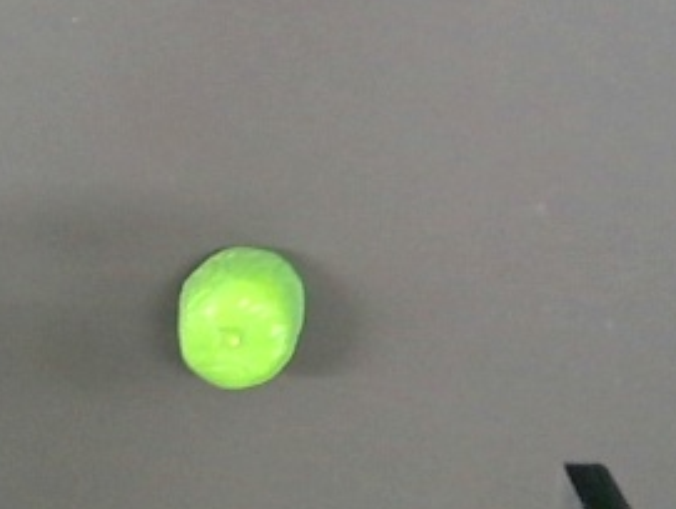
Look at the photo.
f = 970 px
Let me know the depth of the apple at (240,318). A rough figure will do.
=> 532 mm
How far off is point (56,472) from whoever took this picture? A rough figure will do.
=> 632 mm
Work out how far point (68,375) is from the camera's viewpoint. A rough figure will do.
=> 611 mm
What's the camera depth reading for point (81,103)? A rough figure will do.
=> 557 mm
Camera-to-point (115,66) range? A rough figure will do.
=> 551 mm
